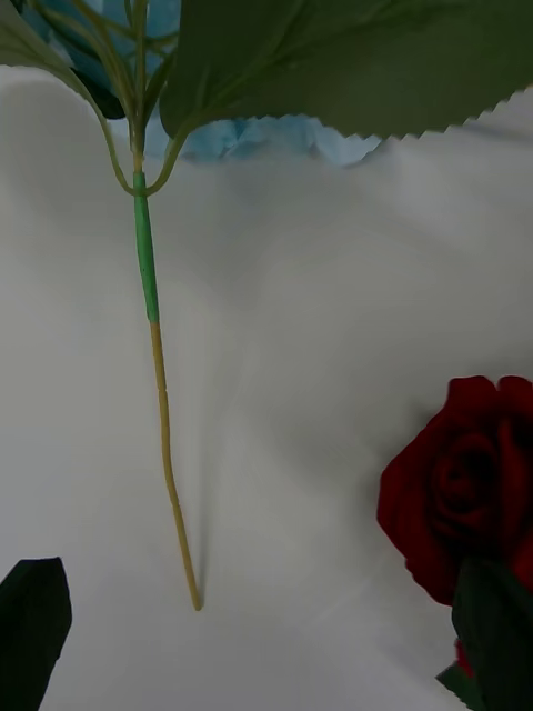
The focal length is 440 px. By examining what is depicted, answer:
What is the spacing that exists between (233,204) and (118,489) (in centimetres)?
13.7

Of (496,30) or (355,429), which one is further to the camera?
(355,429)

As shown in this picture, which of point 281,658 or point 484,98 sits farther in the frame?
point 281,658

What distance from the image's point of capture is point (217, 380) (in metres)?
0.187

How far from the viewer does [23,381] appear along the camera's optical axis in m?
0.203

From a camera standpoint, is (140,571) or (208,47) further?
(140,571)

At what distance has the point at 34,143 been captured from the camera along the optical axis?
19.3 cm

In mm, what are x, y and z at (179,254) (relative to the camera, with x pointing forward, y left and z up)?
(186, 36, 43)

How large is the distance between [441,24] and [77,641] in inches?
10.95

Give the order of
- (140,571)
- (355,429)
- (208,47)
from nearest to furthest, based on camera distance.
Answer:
(208,47) < (355,429) < (140,571)

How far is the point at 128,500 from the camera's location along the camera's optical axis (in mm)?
199

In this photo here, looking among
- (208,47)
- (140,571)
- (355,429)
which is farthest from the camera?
(140,571)

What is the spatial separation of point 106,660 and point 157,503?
0.085m

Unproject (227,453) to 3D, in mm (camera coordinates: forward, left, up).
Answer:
(189, 16, -43)

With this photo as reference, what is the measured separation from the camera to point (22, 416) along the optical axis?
204 mm

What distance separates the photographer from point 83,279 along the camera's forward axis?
19.4 cm

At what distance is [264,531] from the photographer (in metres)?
0.189

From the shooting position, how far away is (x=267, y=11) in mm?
97

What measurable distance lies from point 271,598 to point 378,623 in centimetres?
4.6

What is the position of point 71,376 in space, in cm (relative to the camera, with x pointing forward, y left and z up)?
(19.8, 8.8, -0.9)

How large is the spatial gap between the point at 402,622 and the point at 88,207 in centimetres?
22.4

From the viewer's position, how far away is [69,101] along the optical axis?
0.619 feet

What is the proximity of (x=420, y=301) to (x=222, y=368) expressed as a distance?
0.279 ft
